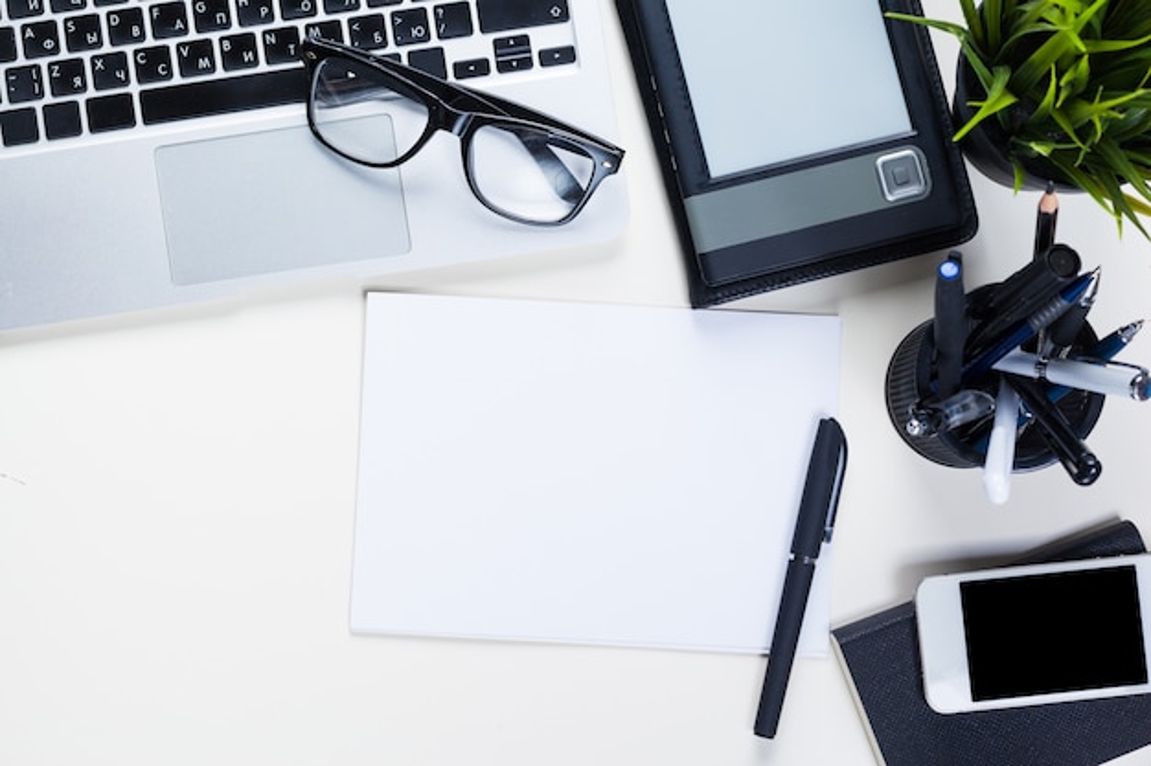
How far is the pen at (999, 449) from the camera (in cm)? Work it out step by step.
Edges: (1009, 386), (994, 504)
True size parallel to the image plane: about 6.1 cm
Apparent size = sqrt((1009 - 994)^2 + (504 - 386)^2) = 119 px
Focal length: about 1220 px
Distance = focal length * true size / apparent size = 1220 * 6.1 / 119 = 62.5 cm
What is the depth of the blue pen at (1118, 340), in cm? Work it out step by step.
Edges: (1097, 358), (1140, 319)
True size parallel to the image plane: about 3.0 cm
Apparent size = sqrt((1140 - 1097)^2 + (358 - 319)^2) = 58 px
Distance = focal length * true size / apparent size = 1220 * 3.0 / 58 = 63.1 cm
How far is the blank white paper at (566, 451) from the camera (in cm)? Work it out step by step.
Edges: (359, 412), (836, 412)
True size parallel to the image plane: about 28.8 cm
Apparent size = 836 - 359 = 477 px
Distance = focal length * true size / apparent size = 1220 * 28.8 / 477 = 73.7 cm
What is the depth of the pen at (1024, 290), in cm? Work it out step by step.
Edges: (968, 339), (1081, 261)
True size parallel to the image plane: about 6.9 cm
Apparent size = sqrt((1081 - 968)^2 + (339 - 261)^2) = 137 px
Distance = focal length * true size / apparent size = 1220 * 6.9 / 137 = 61.4 cm
